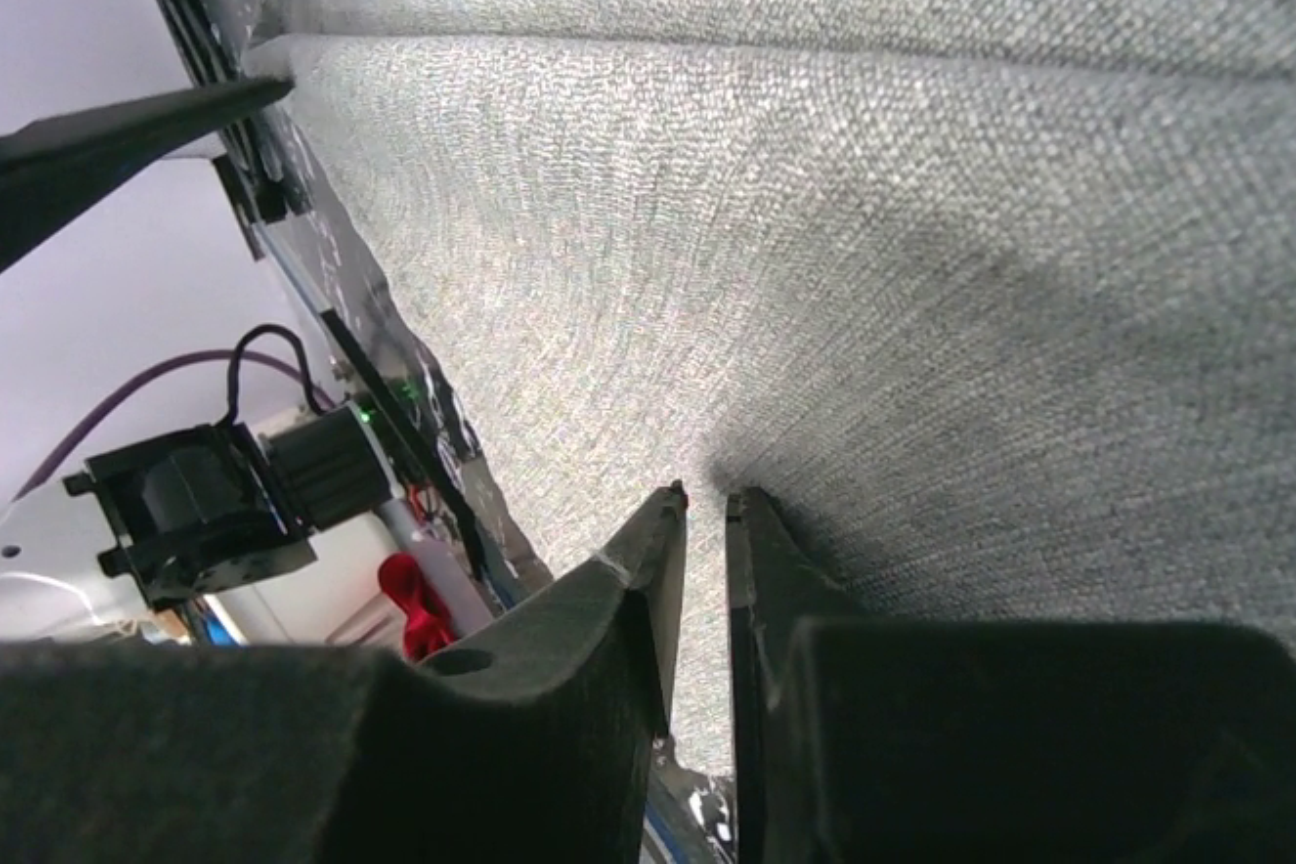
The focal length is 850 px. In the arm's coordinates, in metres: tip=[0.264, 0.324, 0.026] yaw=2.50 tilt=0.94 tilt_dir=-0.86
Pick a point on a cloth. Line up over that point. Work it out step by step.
Cloth: at (1009, 237)
Where the gripper would land: (730, 486)
Gap right in the image: about 0.046 m
Gap up in the image: about 0.072 m
Image right, in the arm's axes = (cos(yaw), sin(yaw)) = (cos(2.50), sin(2.50)) = (-0.801, 0.598)
Image up, in the arm's axes = (-sin(yaw), cos(yaw)) = (-0.598, -0.801)
Move = gap right * image right + gap up * image up = 0.046 * (-0.801, 0.598) + 0.072 * (-0.598, -0.801) = (-0.080, -0.030) m
Target = tip + move = (0.264, 0.324) + (-0.080, -0.030) = (0.184, 0.294) m
Distance to move = sqrt((-0.080)^2 + (-0.030)^2) = 0.085 m
Lined up already (within 0.02 m)? 0.085 >= 0.02, so no
